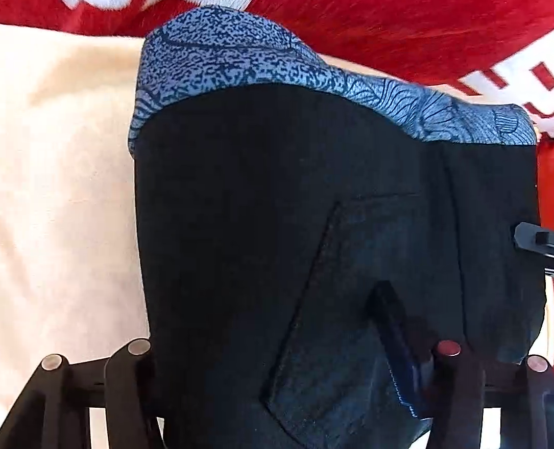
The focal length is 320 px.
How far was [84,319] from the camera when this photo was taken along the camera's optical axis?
0.496 feet

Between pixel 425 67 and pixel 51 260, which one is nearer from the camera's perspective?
pixel 51 260

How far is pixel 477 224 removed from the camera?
0.554ft

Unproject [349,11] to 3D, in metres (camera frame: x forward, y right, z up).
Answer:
(0.160, 0.044, 0.133)

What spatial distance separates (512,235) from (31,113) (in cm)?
33.6

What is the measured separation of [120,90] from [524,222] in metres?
0.289

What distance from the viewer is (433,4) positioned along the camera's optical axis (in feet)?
0.494

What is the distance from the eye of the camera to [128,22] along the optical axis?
0.141m

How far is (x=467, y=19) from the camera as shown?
6.31 inches

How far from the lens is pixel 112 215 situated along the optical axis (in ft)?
0.532

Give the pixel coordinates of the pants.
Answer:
[292,244]

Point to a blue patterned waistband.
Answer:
(292, 71)

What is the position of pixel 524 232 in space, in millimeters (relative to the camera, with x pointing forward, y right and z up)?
(178, 180, -9)

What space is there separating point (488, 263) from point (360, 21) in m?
0.180

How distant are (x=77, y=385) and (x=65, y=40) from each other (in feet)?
0.600

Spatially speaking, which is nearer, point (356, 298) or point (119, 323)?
point (356, 298)

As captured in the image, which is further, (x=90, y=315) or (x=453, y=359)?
(x=90, y=315)

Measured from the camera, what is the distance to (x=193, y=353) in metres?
0.076

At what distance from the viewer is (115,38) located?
0.471 ft
